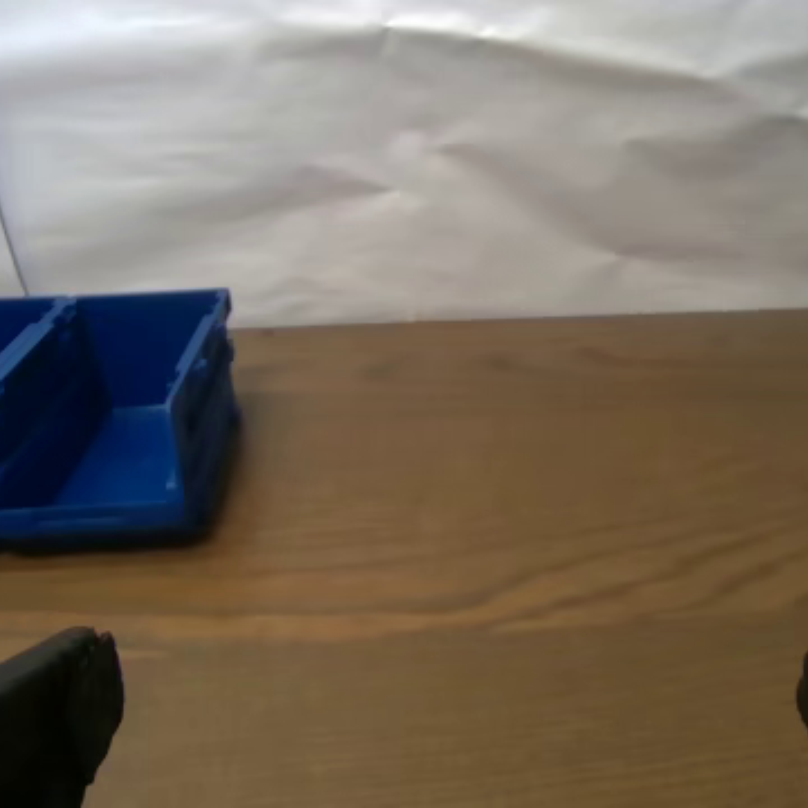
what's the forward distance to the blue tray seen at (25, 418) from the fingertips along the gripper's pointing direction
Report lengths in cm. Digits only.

25.1

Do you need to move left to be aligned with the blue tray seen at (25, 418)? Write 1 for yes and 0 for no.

1

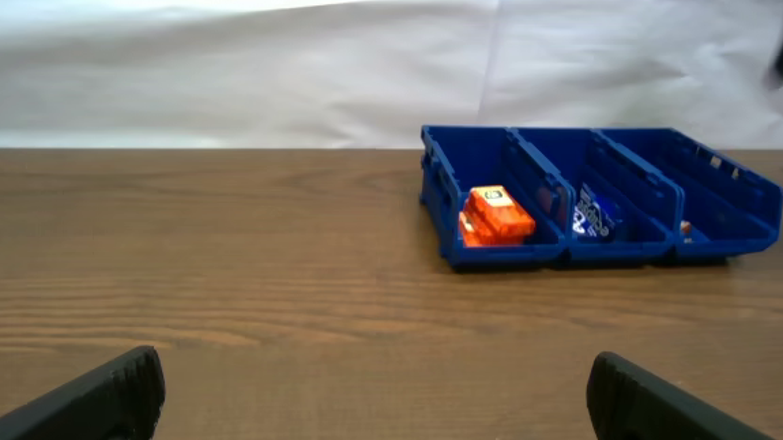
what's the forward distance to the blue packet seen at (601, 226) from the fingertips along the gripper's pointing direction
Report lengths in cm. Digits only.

31.1

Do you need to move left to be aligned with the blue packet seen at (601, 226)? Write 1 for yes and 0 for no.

0

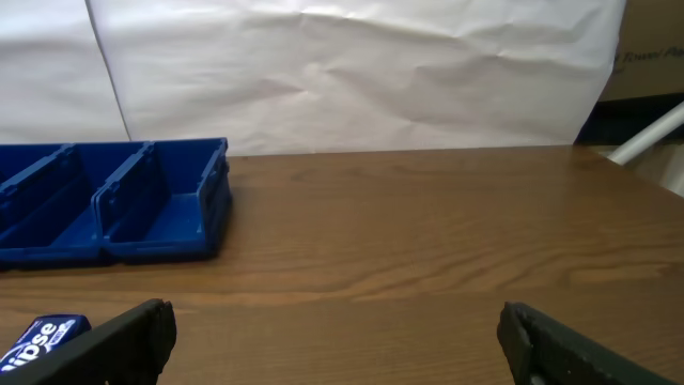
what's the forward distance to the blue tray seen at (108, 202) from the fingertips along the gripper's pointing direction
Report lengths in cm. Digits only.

21.8

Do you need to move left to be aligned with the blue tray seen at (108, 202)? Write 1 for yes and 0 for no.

1

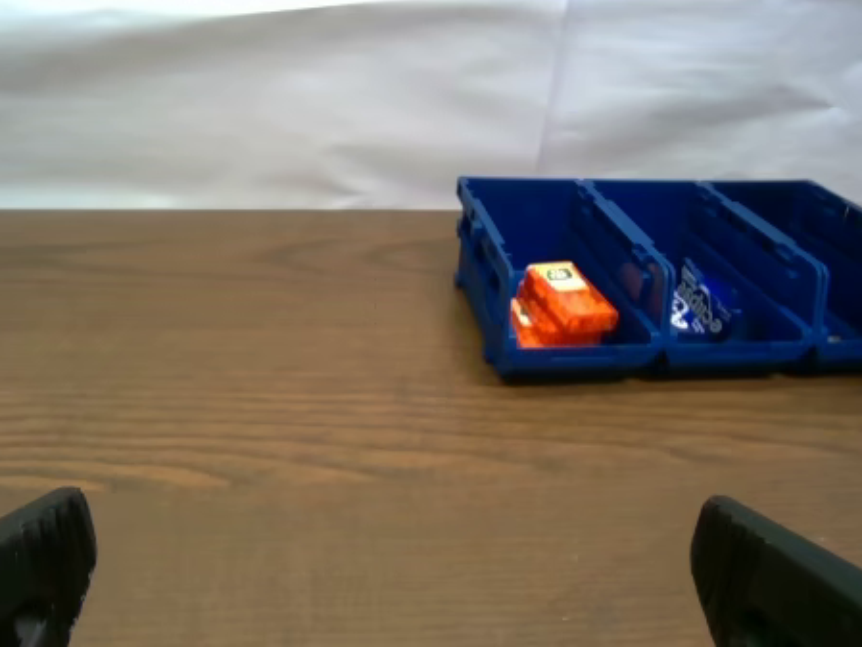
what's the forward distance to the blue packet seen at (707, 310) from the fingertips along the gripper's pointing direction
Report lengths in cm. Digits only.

31.7

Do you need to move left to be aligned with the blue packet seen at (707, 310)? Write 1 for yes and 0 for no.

0

